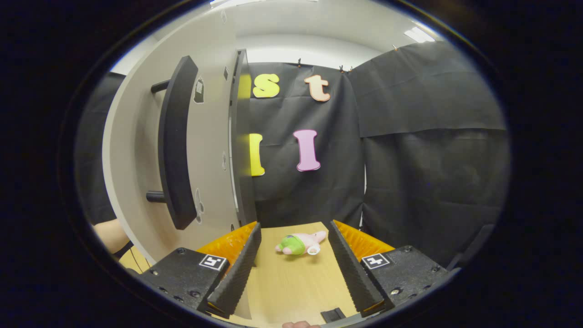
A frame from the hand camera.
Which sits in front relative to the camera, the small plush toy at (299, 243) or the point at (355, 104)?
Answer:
the small plush toy at (299, 243)
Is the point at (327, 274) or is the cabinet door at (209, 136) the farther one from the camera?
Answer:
the point at (327, 274)
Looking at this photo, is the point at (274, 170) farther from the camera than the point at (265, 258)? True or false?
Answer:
true
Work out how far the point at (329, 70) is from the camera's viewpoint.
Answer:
99.9 cm
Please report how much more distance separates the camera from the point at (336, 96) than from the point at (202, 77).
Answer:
83.2 cm
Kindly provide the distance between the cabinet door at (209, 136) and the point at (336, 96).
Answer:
105.7 cm
